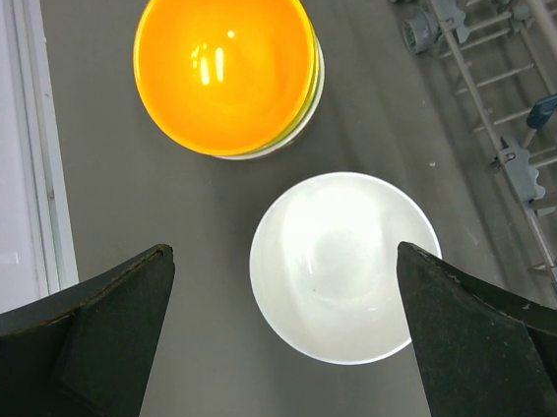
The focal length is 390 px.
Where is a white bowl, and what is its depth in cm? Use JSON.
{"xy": [344, 266], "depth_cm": 29.5}
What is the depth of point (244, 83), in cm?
25.3
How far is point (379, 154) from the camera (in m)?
0.30
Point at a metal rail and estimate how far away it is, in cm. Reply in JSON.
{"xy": [30, 133], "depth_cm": 39.6}
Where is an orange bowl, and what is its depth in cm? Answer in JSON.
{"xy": [224, 56], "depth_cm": 25.2}
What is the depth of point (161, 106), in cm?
23.9
